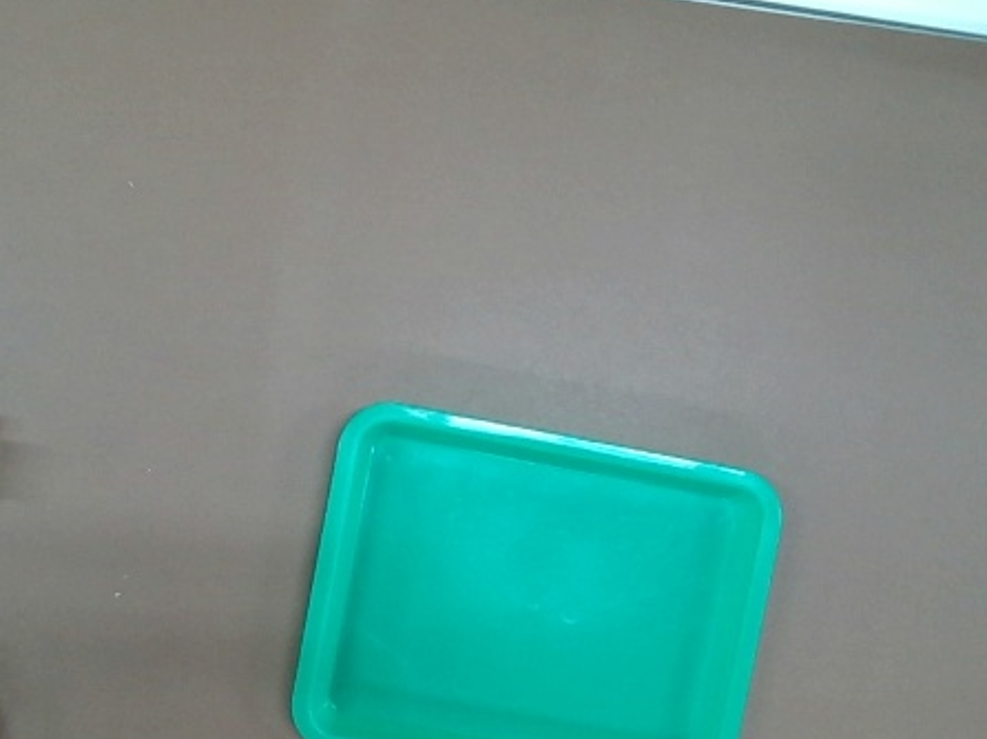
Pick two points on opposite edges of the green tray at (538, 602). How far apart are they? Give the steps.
True size ≈ 33.4 cm
Edges: (317, 569), (756, 654)
Apparent size = sqrt((756 - 317)^2 + (654 - 569)^2) = 447 px
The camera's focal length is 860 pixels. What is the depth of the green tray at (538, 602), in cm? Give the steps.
Depth = focal length * true size / apparent size = 860 * 33.4 / 447 = 64.3 cm
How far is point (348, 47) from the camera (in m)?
0.634
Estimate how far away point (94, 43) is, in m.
0.629
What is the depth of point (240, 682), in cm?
65.3
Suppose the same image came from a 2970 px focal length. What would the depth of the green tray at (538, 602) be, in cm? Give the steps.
Depth = focal length * true size / apparent size = 2970 * 33.4 / 447 = 221.9 cm
